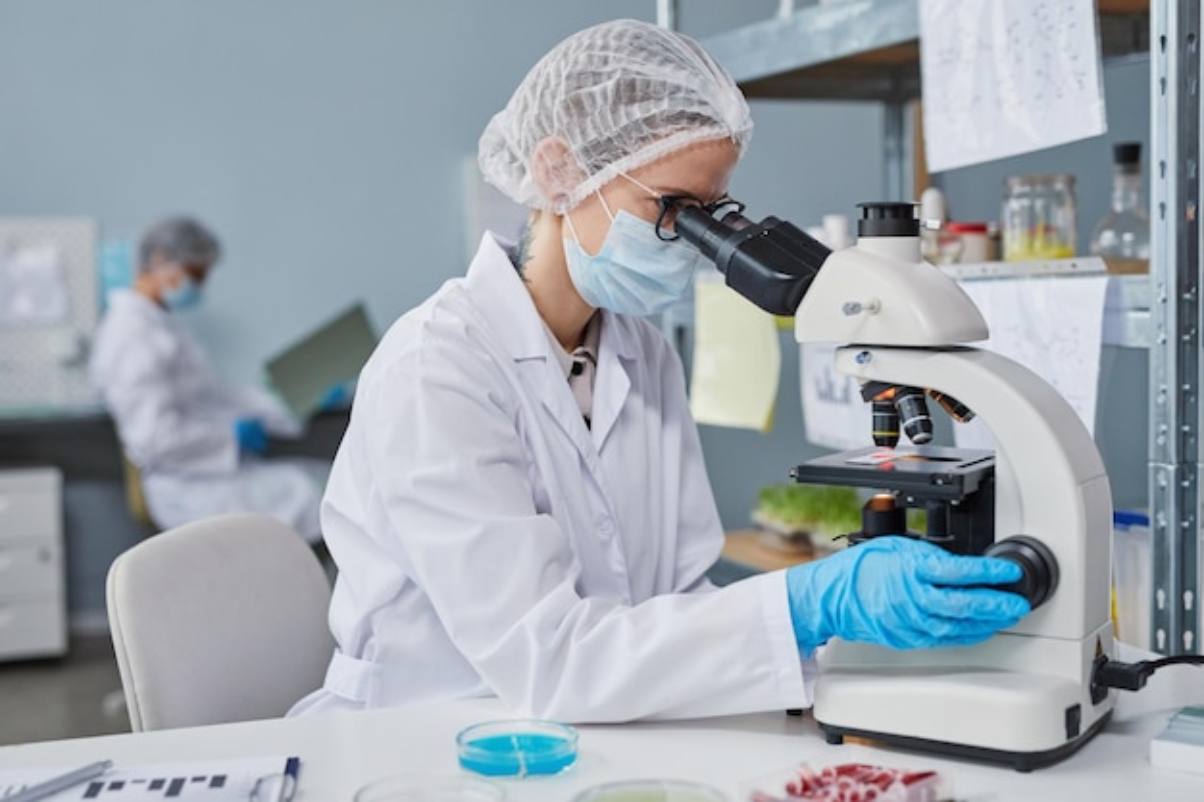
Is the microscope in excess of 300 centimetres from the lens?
No
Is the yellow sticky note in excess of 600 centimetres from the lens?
No
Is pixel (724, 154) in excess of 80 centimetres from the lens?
Yes
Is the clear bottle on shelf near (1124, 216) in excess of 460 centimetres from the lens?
No
